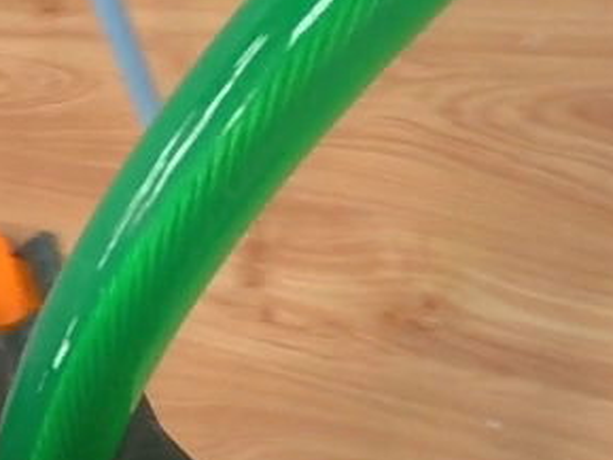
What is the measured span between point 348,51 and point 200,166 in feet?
0.048

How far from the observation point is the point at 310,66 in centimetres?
7.4

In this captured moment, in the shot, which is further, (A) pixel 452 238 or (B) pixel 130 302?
(A) pixel 452 238

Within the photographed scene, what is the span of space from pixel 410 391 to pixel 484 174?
0.102 metres

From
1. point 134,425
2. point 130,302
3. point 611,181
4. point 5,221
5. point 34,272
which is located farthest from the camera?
point 5,221

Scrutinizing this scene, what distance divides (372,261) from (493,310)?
0.194ft

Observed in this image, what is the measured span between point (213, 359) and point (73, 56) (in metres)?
0.234

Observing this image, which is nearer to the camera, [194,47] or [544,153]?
[544,153]

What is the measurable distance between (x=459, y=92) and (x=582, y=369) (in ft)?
0.458

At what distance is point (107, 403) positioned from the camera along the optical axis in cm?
8.4

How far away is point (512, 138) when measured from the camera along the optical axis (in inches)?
17.23

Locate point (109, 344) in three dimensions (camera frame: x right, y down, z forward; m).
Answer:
(-0.018, 0.010, 0.081)

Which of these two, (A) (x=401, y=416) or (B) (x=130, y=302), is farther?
(A) (x=401, y=416)

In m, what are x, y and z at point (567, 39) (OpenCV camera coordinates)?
(0.109, -0.083, 0.443)

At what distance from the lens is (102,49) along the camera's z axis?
565 mm

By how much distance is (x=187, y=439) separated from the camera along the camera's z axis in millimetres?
450

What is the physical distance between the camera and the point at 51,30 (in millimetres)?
592

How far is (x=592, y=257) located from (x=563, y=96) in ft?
0.246

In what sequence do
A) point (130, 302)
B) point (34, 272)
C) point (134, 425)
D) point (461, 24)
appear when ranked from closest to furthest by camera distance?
point (130, 302) → point (134, 425) → point (461, 24) → point (34, 272)

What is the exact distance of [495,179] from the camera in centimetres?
43.5

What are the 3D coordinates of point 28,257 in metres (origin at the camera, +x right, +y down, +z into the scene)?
(-0.164, 0.016, 0.523)

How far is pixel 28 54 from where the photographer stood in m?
0.594

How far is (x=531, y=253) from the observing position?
41.7 centimetres
